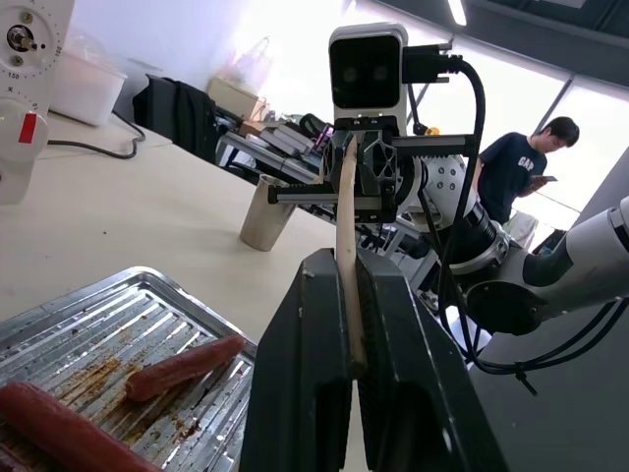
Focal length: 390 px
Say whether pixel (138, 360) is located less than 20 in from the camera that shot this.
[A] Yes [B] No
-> [A]
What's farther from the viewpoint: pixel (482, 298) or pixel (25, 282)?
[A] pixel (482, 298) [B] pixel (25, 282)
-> [A]
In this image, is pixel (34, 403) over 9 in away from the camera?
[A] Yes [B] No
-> [B]
